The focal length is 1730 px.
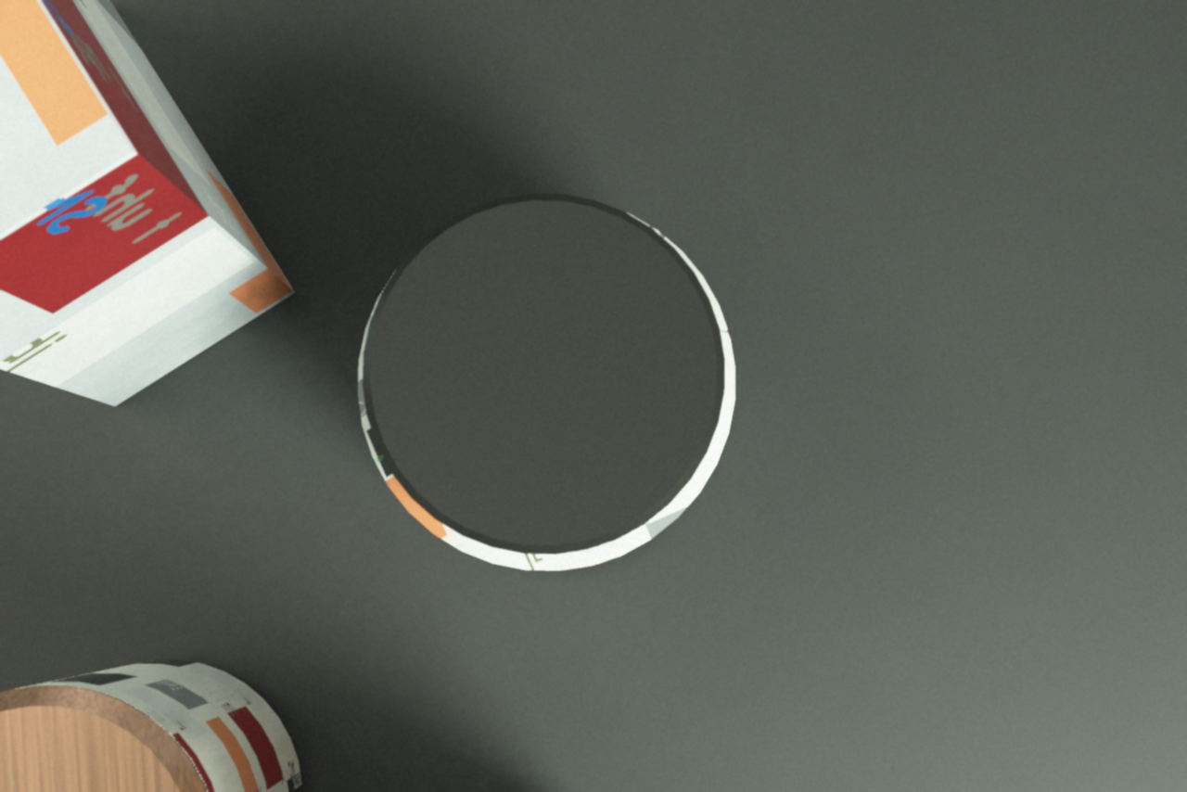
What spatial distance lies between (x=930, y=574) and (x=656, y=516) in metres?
0.111

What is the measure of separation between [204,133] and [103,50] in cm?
11.0

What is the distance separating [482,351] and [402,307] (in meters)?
0.021

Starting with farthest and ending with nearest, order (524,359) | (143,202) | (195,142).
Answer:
(195,142) > (524,359) > (143,202)

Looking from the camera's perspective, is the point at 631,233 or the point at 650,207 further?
the point at 650,207

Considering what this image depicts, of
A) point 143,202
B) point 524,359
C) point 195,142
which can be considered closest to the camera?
point 143,202

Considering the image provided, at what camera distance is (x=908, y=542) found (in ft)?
1.564

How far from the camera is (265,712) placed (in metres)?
0.459

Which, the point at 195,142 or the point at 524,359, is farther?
the point at 195,142

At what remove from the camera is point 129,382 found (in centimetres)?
46.7

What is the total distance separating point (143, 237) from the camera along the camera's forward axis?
0.366 m

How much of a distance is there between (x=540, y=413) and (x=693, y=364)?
0.036 m

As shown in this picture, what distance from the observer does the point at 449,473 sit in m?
0.385

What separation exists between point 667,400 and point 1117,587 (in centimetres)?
16.4

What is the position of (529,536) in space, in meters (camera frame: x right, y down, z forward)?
(-0.014, 0.031, 0.383)

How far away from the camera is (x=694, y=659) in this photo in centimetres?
47.4

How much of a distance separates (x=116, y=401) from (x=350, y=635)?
0.091m

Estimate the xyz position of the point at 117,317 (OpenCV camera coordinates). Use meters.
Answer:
(-0.112, -0.018, 0.407)

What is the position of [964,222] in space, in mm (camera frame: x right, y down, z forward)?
(104, -49, 485)

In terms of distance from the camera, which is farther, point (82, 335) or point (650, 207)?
point (650, 207)

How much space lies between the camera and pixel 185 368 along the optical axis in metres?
0.483

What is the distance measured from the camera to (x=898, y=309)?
1.585ft

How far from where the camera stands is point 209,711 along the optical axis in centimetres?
41.1
